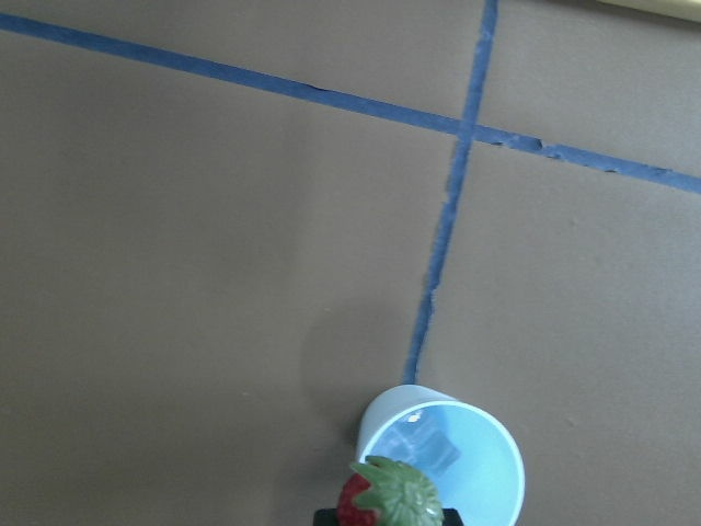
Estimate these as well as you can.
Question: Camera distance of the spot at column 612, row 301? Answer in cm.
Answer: That's 32.3 centimeters.

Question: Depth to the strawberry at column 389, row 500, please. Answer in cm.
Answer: Looks like 16.8 centimeters.

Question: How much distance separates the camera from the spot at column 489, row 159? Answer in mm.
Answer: That's 319 millimeters.

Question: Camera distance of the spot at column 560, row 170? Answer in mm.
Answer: It's roughly 322 millimeters from the lens.

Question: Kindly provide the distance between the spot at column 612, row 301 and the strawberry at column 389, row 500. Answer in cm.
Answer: About 22.5 centimeters.

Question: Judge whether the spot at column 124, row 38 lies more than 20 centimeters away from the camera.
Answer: yes

